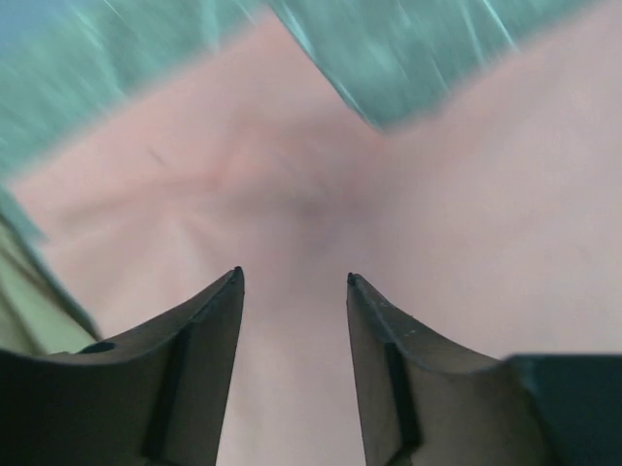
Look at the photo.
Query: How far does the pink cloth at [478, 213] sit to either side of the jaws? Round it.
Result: 11 centimetres right.
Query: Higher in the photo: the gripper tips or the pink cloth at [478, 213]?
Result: The pink cloth at [478, 213].
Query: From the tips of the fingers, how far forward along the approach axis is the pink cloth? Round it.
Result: ~8 centimetres.
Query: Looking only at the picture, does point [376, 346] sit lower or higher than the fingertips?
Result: Lower.
